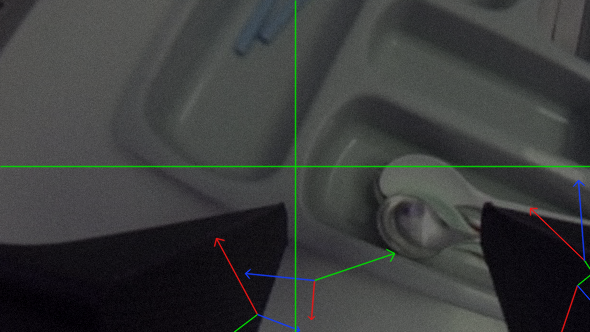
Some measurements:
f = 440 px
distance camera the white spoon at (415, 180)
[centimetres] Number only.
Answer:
18.8
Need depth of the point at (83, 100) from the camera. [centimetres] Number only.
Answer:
22.7
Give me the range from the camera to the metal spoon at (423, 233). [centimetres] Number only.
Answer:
18.3
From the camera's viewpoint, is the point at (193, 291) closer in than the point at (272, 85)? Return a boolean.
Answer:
True
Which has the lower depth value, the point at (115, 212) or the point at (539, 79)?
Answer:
point at (539, 79)
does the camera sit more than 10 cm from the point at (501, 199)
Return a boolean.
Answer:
True
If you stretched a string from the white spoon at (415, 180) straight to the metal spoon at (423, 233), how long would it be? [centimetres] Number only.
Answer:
2.4
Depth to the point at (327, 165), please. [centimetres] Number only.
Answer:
20.2
